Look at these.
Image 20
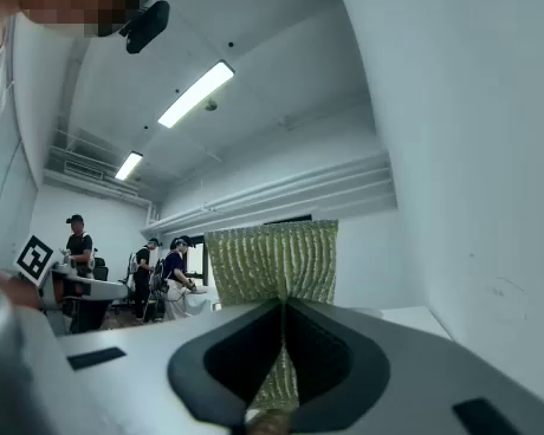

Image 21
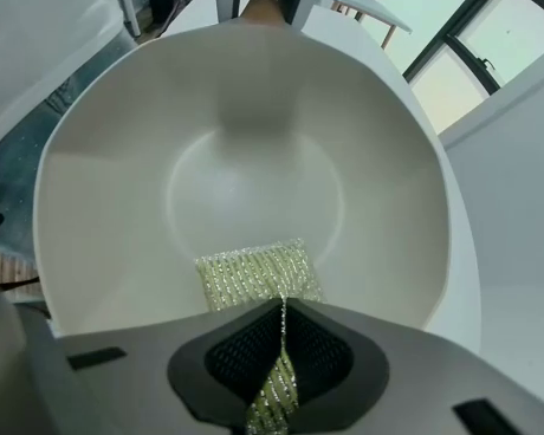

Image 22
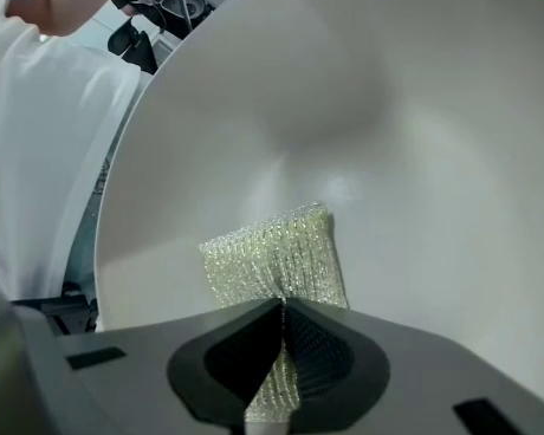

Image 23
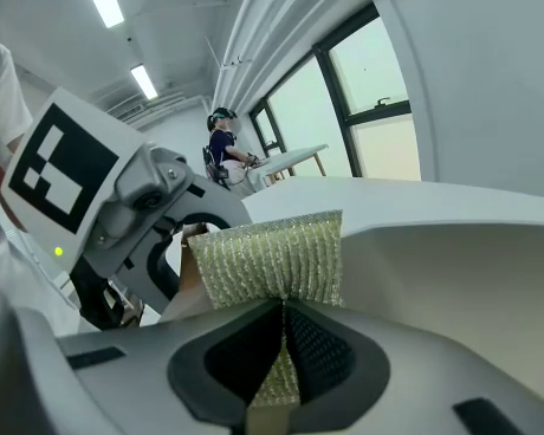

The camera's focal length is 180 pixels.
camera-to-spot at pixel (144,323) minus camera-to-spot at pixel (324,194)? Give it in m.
roughly -0.21 metres
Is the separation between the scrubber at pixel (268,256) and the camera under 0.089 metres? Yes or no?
no
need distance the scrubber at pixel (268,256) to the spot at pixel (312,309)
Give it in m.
roughly 0.04 metres
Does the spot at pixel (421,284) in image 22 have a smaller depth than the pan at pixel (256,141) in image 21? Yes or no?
yes
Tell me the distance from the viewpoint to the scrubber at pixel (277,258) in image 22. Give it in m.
roughly 0.12 metres
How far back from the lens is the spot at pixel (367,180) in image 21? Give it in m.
roughly 0.18 metres
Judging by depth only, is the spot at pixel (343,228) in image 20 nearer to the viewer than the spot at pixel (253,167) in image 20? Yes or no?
yes
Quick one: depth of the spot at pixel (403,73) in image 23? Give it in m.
roughly 0.72 metres
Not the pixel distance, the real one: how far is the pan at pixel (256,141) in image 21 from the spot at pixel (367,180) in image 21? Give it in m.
roughly 0.13 metres
